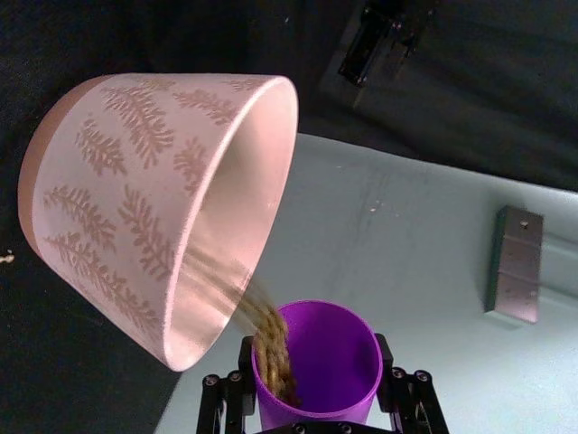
Q: how wide is the patterned pink bowl at pixel (136, 208), more than 6 cm?
Options: Yes | No
A: Yes
Q: From this vantage point, how far off is the patterned pink bowl at pixel (136, 208)?
Options: 10.8 cm | 15.9 cm | 23.6 cm | 7.3 cm
A: 10.8 cm
